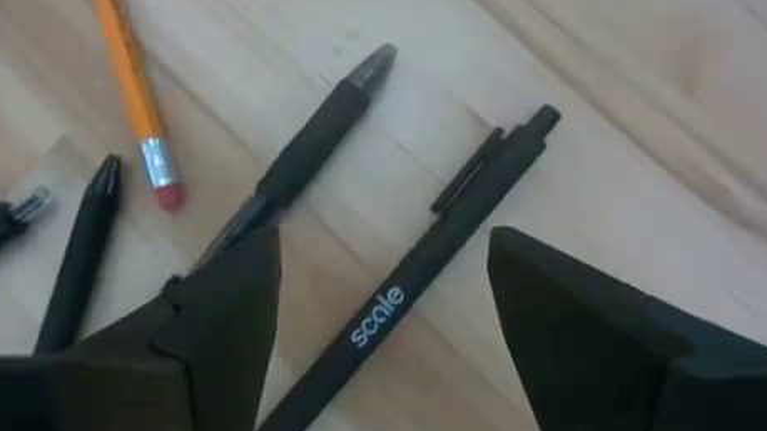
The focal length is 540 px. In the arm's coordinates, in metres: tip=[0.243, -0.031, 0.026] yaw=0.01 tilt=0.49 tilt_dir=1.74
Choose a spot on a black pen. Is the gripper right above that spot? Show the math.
Black pen: at (418, 273)
Where the gripper would land: (385, 239)
Error right in the image ≈ 0.009 m
Error up in the image ≈ -0.009 m
Image right, in the arm's axes = (cos(yaw), sin(yaw)) = (cos(0.01), sin(0.01)) = (1.000, 0.010)
Image up, in the arm's axes = (-sin(yaw), cos(yaw)) = (-0.010, 1.000)
Move = error right × image right + error up × image up = 0.009 × (1.000, 0.010) + (-0.009) × (-0.010, 1.000) = (0.009, -0.009) m
Goal = tip + move = (0.243, -0.031) + (0.009, -0.009) = (0.252, -0.040) m
Length of the move = √(0.009² + (-0.009)²) = 0.013 m
Lined up (within 0.02 m)? 0.013 < 0.02, so yes
